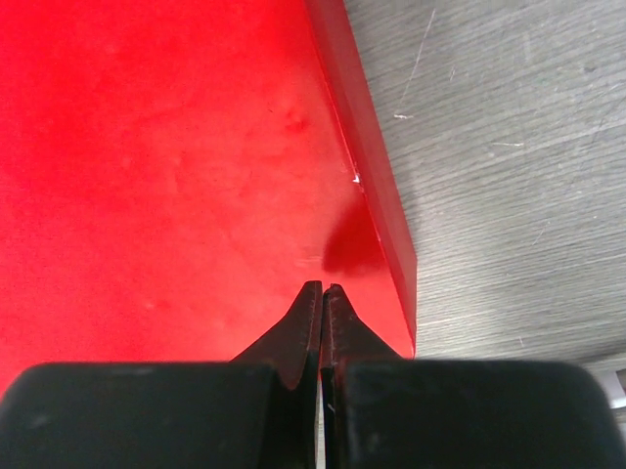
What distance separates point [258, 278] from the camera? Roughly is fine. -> 16 cm
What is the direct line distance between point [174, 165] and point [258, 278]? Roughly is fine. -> 5 cm
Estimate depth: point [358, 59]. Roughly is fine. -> 18 cm
